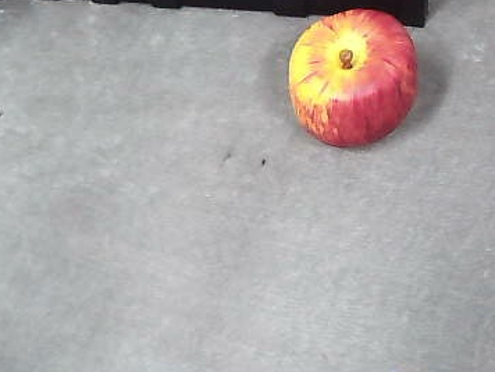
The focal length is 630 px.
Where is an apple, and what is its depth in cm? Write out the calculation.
Position in the image: (353, 63)
Edges: (353, 10), (353, 145)
Size in pixels = 145 - 10 = 135 px
True size ≈ 7.3 cm
Distance = focal length · true size / size in pixels = 630 · 7.3 / 135 = 34.1 cm
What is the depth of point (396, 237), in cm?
35.4
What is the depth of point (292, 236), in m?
0.37
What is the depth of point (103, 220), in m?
0.41
